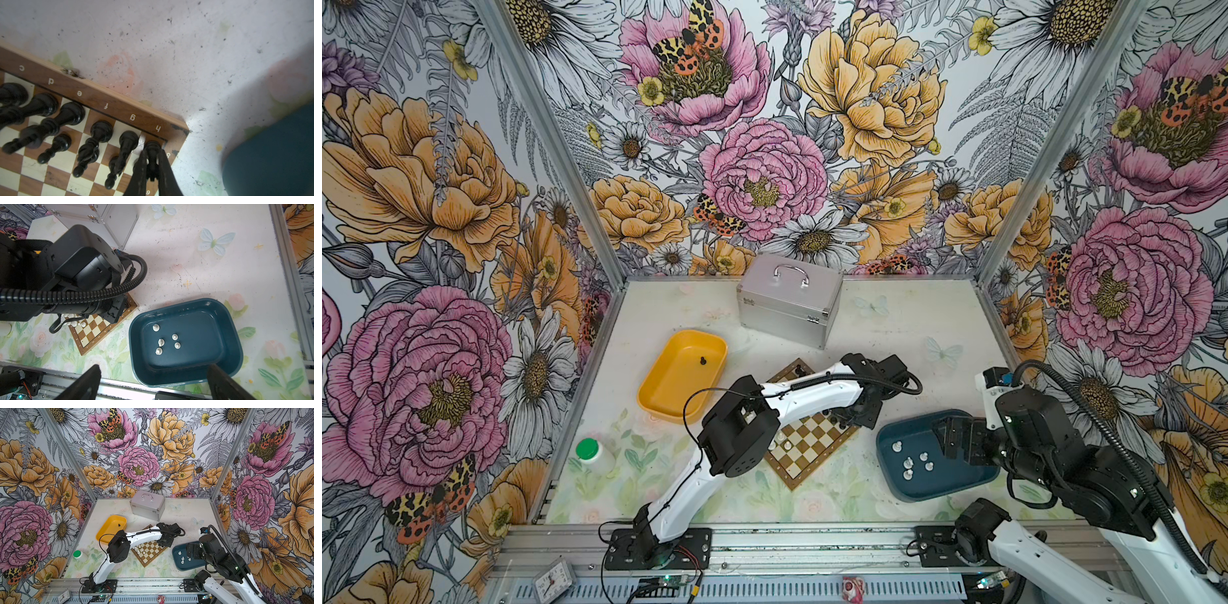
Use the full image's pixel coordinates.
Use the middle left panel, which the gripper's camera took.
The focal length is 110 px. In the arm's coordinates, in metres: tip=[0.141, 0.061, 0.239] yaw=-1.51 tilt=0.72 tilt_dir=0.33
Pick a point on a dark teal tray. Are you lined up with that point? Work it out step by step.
Dark teal tray: pixel (204, 326)
Going straight down, the gripper lands at: (171, 345)
Offset right in the picture ≈ 0.094 m
Offset up in the picture ≈ 0.049 m
Picture right, in the arm's axes = (cos(yaw), sin(yaw)) = (cos(-1.51), sin(-1.51)) = (0.061, -0.998)
Picture up, in the arm's axes = (-sin(yaw), cos(yaw)) = (0.998, 0.061)
Move = offset right × picture right + offset up × picture up = 0.094 × (0.061, -0.998) + 0.049 × (0.998, 0.061) = (0.055, -0.091) m
Target = tip + move = (0.141, 0.061) + (0.055, -0.091) = (0.196, -0.030) m
Length of the move = √(0.055² + (-0.091)²) = 0.106 m
Lined up (within 0.02 m)? 0.106 ≥ 0.02, so no
